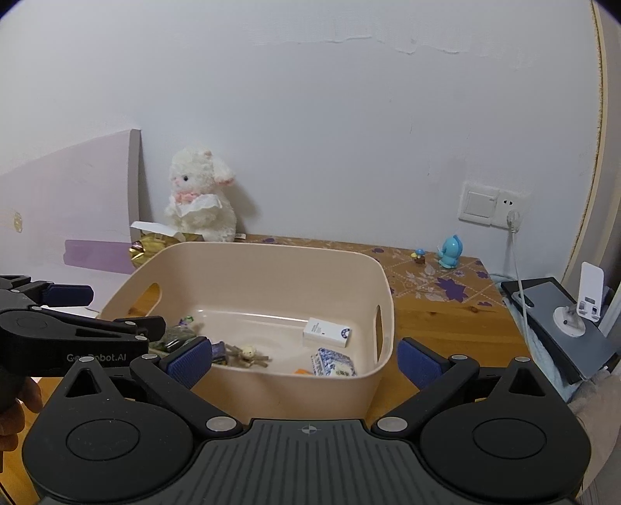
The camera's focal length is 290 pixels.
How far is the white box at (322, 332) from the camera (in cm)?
38.5
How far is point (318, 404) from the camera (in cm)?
21.5
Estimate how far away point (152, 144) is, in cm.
59.4
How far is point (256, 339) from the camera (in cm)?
38.0
